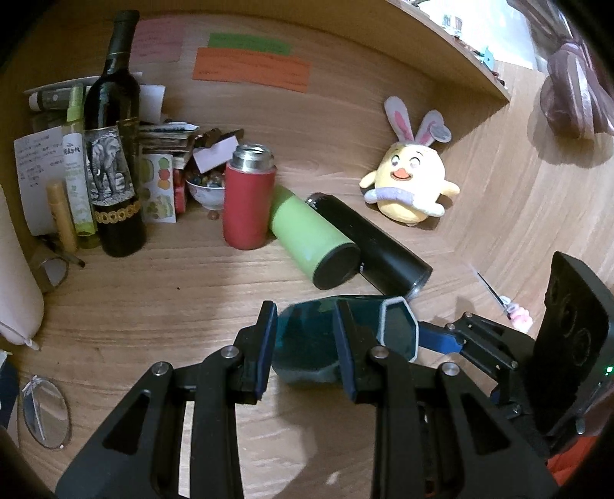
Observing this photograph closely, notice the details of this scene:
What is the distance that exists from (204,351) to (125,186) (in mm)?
194

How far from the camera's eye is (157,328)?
0.180 metres

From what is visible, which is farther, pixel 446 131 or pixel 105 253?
pixel 446 131

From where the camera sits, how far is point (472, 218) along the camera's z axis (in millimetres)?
406

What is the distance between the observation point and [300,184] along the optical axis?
0.492m

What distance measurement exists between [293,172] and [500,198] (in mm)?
432

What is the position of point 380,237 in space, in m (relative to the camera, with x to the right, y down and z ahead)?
(0.092, -0.014, 0.286)

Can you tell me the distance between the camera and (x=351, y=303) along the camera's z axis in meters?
0.141

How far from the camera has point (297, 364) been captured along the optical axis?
136 mm

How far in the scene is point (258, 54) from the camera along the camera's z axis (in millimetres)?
298

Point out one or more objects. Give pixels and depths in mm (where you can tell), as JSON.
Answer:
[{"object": "black flask", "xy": [374, 244], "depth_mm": 280}, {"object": "dark teal hexagonal cup", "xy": [307, 346], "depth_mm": 130}, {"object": "wine bottle", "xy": [115, 154], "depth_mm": 167}, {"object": "round lens", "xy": [44, 413]}, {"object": "red flask", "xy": [250, 200], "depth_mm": 263}, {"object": "green flask", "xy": [313, 240], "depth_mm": 258}]

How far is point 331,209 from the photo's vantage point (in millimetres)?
331

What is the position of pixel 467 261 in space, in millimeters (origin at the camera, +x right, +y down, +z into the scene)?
(345, 27, 422)

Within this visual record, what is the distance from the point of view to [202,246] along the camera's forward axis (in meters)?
0.292

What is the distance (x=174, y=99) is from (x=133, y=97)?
0.173 meters

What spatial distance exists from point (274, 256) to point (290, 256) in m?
0.023

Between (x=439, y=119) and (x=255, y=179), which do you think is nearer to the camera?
(x=255, y=179)

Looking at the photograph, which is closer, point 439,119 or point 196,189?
point 196,189
